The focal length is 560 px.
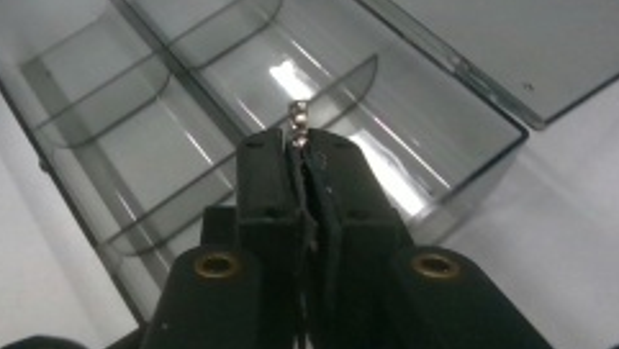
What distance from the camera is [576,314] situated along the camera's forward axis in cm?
19.2

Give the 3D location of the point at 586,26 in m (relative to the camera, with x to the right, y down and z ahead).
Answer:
(0.113, -0.061, 0.243)

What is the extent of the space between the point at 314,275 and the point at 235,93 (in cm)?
16.3

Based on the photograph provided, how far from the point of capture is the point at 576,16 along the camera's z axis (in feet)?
0.806

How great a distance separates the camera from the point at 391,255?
77 mm

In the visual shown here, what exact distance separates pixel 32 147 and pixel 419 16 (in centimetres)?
17.8

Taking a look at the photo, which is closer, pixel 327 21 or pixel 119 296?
pixel 119 296

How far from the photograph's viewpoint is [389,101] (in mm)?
230

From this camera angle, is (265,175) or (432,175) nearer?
(265,175)

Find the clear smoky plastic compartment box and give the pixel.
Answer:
(209,85)

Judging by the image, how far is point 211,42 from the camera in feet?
0.813

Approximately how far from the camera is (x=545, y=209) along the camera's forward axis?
0.684ft

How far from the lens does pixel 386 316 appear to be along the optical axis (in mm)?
76

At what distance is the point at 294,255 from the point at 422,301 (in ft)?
0.064

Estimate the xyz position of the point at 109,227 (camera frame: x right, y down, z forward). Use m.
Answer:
(-0.078, 0.021, 0.210)

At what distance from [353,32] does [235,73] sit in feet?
0.181

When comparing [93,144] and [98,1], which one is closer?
[93,144]

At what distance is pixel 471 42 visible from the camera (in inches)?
9.54

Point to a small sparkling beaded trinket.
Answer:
(299,114)
